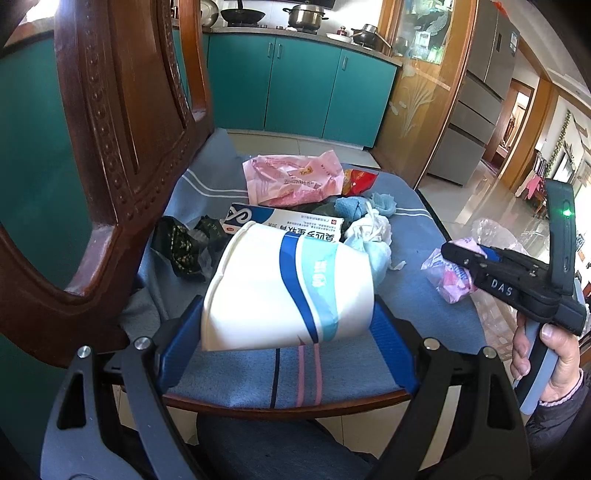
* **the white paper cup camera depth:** 0.108 meters.
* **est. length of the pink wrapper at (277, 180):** 0.143 meters.
